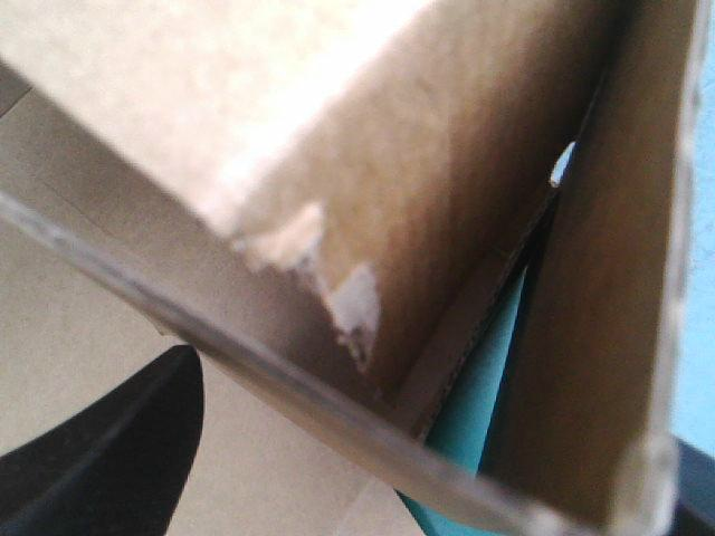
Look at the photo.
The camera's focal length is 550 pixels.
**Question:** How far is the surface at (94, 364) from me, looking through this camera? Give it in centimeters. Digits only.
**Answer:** 25.2

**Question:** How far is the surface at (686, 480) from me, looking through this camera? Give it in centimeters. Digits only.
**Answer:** 7.3

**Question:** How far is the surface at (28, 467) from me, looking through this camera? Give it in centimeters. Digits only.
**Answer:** 7.3

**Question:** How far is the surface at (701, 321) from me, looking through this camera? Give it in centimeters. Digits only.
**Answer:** 21.1

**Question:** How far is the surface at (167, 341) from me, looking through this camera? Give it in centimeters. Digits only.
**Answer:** 25.0

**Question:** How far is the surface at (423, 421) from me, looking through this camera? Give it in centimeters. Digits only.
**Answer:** 21.7

